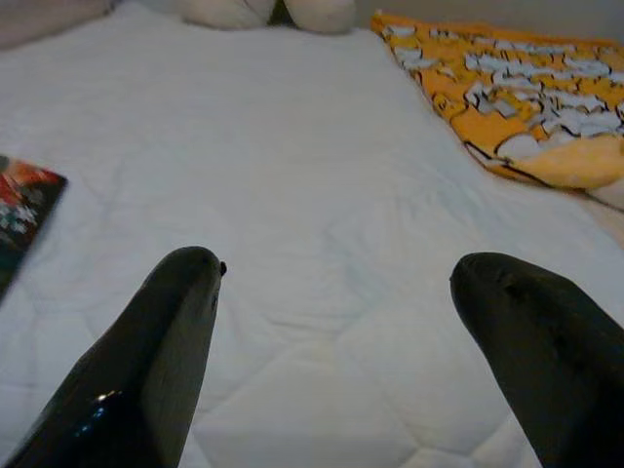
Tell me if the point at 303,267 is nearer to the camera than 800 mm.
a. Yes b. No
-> a.
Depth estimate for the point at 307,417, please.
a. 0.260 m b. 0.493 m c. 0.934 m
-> a.
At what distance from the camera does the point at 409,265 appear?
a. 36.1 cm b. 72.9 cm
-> a.
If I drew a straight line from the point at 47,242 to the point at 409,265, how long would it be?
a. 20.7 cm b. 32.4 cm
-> b.
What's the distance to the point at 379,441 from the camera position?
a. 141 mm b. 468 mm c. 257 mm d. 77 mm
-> c.
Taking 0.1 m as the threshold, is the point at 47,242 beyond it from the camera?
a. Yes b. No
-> a.
